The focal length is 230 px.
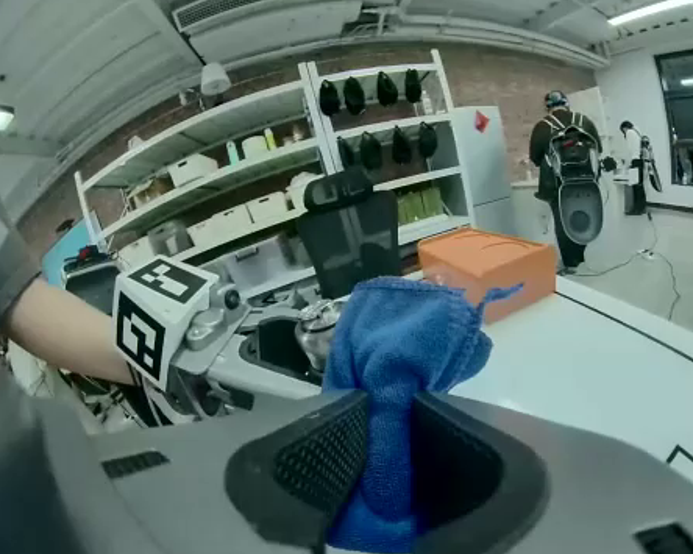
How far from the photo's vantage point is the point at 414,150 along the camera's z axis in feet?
6.822

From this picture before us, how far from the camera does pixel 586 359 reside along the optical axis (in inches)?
6.57

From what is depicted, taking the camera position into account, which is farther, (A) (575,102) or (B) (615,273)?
(A) (575,102)

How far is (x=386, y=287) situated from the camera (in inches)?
4.79

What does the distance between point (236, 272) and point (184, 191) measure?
67.4cm

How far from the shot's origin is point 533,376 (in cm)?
18.8

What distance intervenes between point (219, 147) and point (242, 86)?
651mm

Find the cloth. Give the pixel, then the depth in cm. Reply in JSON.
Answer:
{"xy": [390, 378], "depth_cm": 9.8}

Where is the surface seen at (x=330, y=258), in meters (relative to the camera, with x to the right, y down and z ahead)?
(-0.085, -0.095, 1.211)

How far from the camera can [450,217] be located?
184.9 cm

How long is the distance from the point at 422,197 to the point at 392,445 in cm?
209.2

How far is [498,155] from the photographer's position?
65.42 inches

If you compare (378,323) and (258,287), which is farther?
(258,287)

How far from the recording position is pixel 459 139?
1.572 m

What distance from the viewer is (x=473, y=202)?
69.30 inches

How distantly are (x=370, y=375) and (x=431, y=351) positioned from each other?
0.029 m

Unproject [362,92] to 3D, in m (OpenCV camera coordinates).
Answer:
(0.061, -1.264, 1.386)
